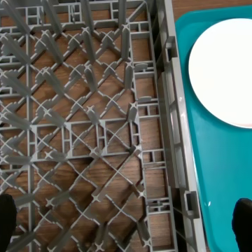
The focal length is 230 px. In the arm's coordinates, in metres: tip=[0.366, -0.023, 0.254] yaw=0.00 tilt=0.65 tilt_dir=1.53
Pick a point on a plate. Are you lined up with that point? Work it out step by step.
Plate: pixel (248, 70)
Going straight down, the gripper lands at: (119, 182)
Gap right in the image ≈ 0.213 m
Gap up in the image ≈ 0.184 m
Image right, in the arm's axes = (cos(yaw), sin(yaw)) = (cos(0.00), sin(0.00)) = (1.000, 0.000)
Image up, in the arm's axes = (-sin(yaw), cos(yaw)) = (0.000, 1.000)
Move = gap right * image right + gap up * image up = 0.213 * (1.000, 0.000) + 0.184 * (0.000, 1.000) = (0.213, 0.184) m
New position = tip + move = (0.366, -0.023) + (0.213, 0.184) = (0.579, 0.161) m
Length of the move = sqrt(0.213^2 + 0.184^2) = 0.281 m
Lined up (within 0.02 m)? 0.281 >= 0.02, so no
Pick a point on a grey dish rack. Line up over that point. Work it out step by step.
Grey dish rack: pixel (40, 126)
Going straight down, the gripper lands at: (119, 182)
Gap right in the image ≈ -0.120 m
Gap up in the image ≈ 0.081 m
Image right, in the arm's axes = (cos(yaw), sin(yaw)) = (cos(0.00), sin(0.00)) = (1.000, 0.000)
Image up, in the arm's axes = (-sin(yaw), cos(yaw)) = (0.000, 1.000)
Move = gap right * image right + gap up * image up = -0.120 * (1.000, 0.000) + 0.081 * (0.000, 1.000) = (-0.120, 0.081) m
New position = tip + move = (0.366, -0.023) + (-0.120, 0.081) = (0.246, 0.058) m
Length of the move = sqrt((-0.120)^2 + 0.081^2) = 0.145 m
Lined up already (within 0.02 m)? 0.145 >= 0.02, so no
